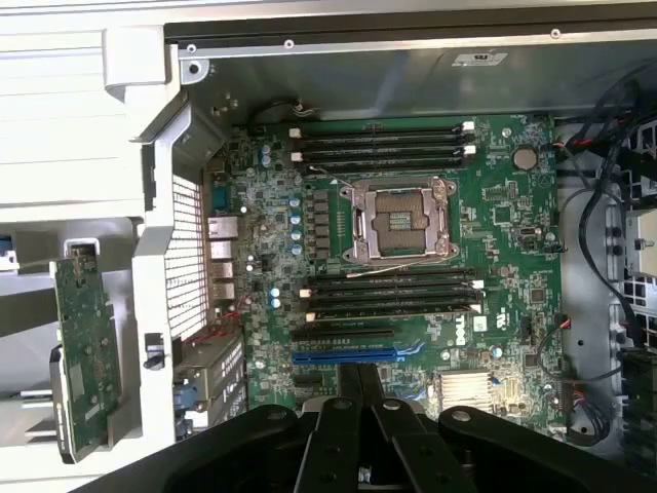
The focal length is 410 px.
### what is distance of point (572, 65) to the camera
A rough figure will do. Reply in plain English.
About 255 mm.

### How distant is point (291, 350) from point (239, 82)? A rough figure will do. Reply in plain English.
approx 222 mm

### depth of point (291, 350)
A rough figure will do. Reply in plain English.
I'd say 358 mm.

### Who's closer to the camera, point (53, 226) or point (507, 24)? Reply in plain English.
It's point (507, 24).

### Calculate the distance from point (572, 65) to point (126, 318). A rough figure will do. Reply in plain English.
About 406 mm apart.

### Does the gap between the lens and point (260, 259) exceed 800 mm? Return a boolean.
False

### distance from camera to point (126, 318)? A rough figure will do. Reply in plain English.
It's roughly 375 mm from the lens.

